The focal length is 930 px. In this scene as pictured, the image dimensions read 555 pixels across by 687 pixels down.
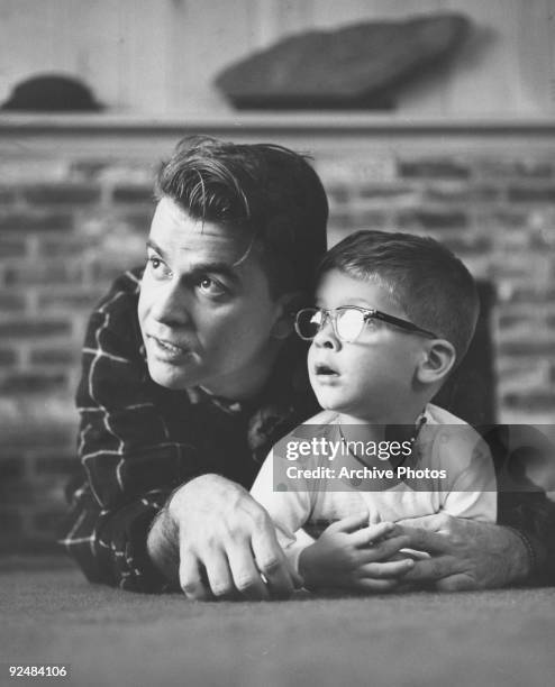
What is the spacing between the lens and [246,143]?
121 cm

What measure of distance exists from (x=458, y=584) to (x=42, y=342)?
80 centimetres

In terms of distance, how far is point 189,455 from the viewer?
1.14 meters

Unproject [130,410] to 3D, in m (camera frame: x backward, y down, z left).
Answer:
(-1.16, 0.08, 0.18)

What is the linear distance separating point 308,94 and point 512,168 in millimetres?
321

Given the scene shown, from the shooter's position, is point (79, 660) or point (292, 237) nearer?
point (79, 660)

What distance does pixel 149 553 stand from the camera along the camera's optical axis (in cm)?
103

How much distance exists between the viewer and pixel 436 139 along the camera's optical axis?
4.46 ft

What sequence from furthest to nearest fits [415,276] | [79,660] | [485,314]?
[485,314], [415,276], [79,660]

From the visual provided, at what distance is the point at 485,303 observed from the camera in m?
1.34

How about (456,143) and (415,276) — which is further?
(456,143)

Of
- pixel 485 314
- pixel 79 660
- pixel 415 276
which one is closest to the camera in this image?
pixel 79 660

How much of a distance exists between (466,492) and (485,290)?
397 mm

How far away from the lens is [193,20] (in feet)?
4.27

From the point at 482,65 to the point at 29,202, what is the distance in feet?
2.31

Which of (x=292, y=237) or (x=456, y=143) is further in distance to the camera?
(x=456, y=143)

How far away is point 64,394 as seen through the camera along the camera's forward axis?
1512mm

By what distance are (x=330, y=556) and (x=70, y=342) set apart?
72 cm

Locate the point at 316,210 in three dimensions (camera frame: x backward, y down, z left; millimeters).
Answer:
(-1168, -166, -48)

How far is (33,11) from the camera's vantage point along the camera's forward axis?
128cm

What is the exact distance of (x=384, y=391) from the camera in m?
1.02

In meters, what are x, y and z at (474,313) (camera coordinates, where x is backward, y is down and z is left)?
(-1.12, -0.04, -0.24)

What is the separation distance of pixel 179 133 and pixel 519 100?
1.60ft
